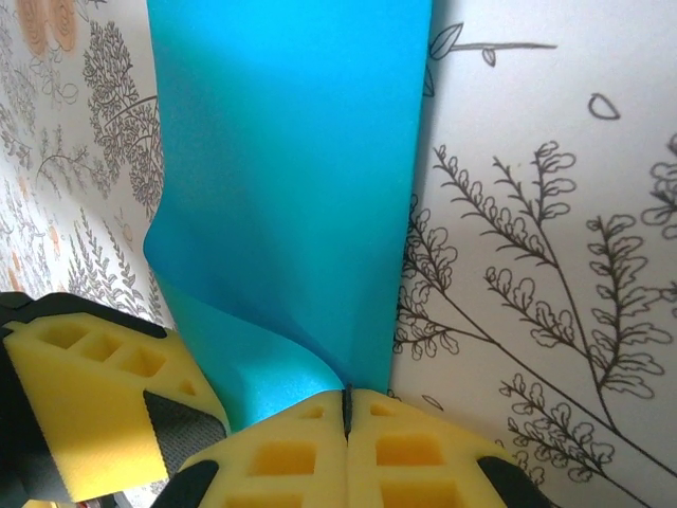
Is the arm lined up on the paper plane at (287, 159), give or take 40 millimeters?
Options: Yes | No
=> No
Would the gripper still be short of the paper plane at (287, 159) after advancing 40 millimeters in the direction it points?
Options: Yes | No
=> No
